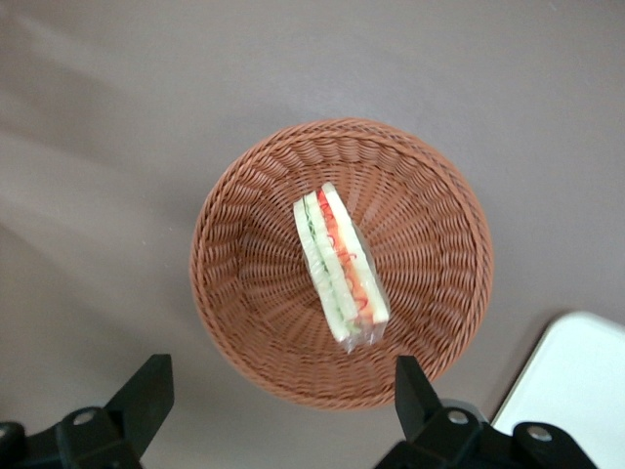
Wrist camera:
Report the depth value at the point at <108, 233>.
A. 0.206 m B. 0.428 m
B
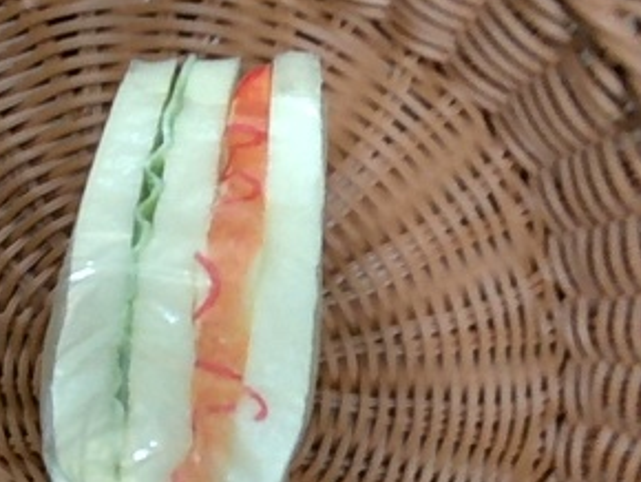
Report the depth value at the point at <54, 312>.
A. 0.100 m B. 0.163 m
B
